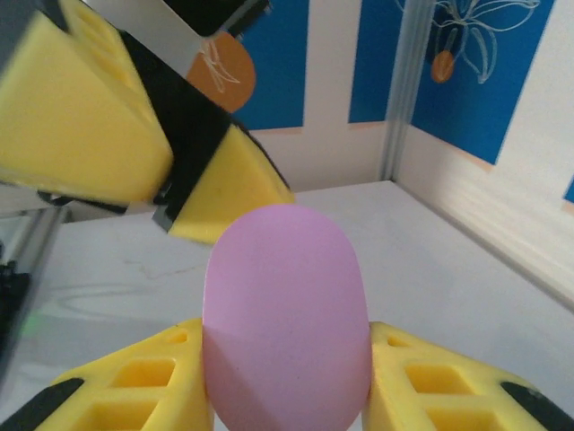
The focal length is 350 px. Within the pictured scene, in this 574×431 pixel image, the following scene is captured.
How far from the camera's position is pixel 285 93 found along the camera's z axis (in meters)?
0.72

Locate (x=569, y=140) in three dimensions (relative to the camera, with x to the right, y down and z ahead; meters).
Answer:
(0.403, -0.106, 0.494)

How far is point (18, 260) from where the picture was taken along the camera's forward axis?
54.3 cm

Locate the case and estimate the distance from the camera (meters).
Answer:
(285,297), 0.084 meters

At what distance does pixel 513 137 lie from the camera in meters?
0.57

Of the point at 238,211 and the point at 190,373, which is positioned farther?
the point at 238,211

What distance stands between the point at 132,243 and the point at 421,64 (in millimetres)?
680

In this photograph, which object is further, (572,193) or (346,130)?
(346,130)

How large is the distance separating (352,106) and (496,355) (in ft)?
1.82

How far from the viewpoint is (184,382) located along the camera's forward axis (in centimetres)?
6.3

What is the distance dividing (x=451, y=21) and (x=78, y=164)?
2.538 ft

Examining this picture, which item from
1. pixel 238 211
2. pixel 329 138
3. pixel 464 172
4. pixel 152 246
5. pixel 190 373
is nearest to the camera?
pixel 190 373

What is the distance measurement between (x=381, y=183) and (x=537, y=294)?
397 millimetres

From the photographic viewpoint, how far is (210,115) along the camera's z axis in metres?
0.16

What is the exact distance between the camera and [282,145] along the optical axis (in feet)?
2.54

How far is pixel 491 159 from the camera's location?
61.9 cm

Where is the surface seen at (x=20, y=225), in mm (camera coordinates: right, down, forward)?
(-474, 18, 624)

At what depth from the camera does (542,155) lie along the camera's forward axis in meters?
0.53
